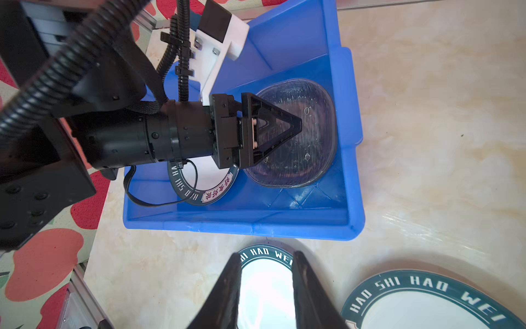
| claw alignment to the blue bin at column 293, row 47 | Right 43 millimeters and up 100 millimeters. |
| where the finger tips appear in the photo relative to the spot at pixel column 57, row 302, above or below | Above. |
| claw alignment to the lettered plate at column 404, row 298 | Right 156 millimeters and down 137 millimeters. |
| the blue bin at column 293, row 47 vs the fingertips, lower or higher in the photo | Higher. |
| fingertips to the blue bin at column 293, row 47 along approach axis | 240 millimeters. |
